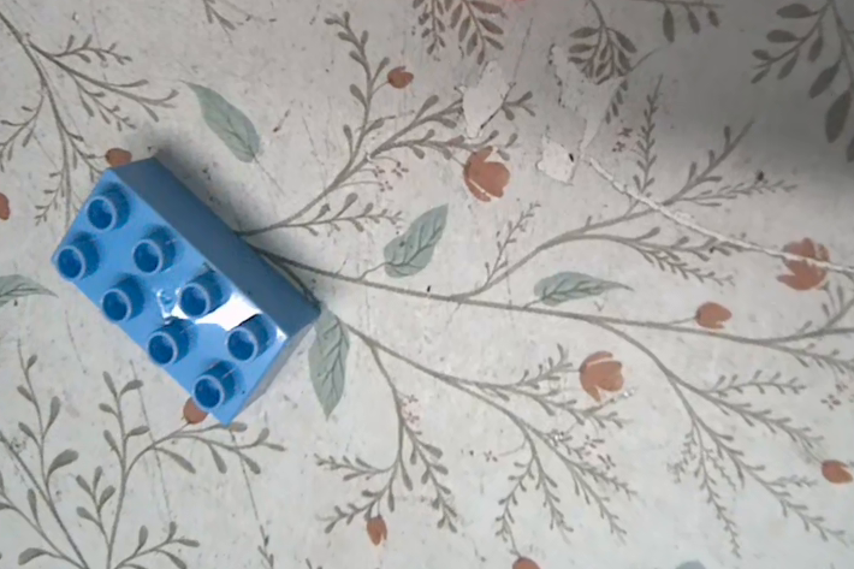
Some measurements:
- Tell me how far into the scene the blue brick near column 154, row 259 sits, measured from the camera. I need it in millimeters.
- approx. 208 mm
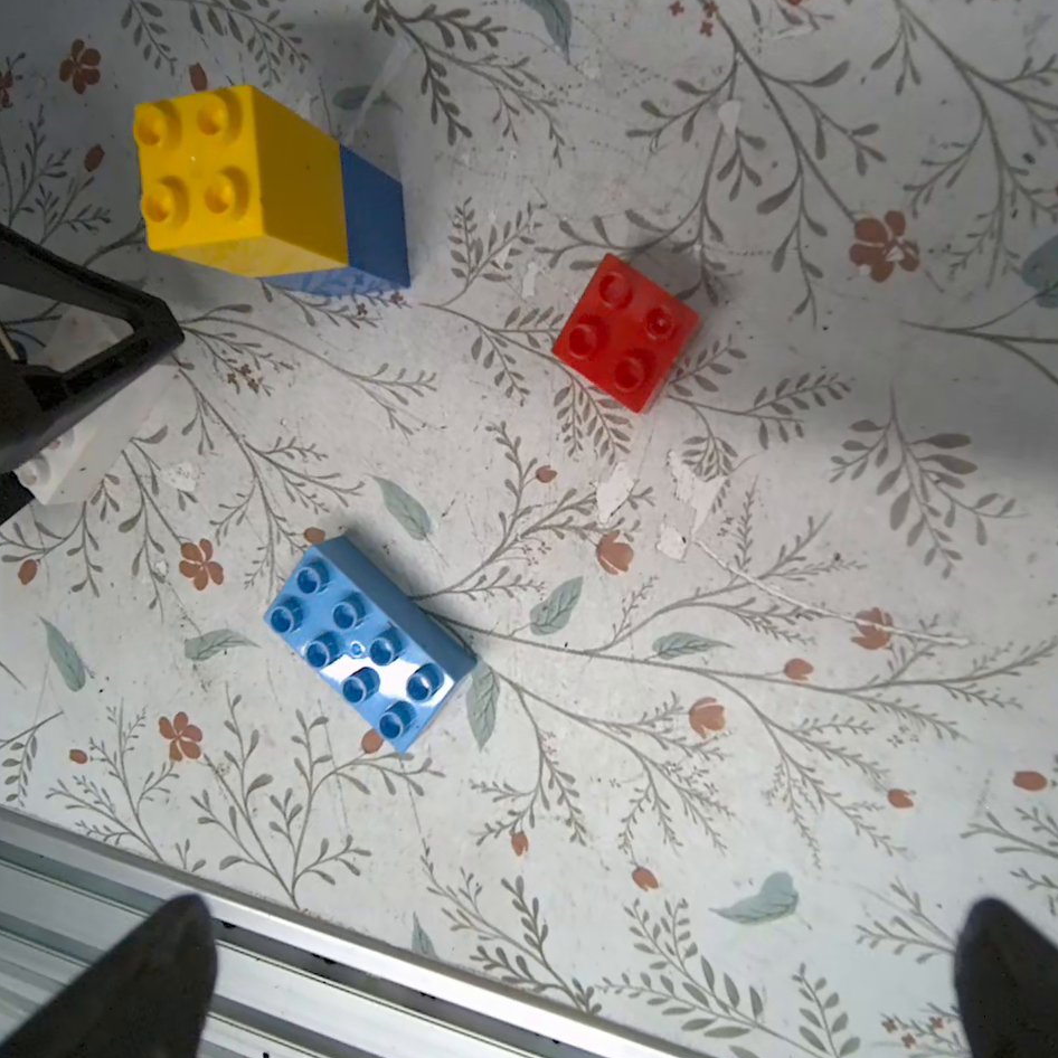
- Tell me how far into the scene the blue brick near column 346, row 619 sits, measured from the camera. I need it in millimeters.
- approx. 240 mm
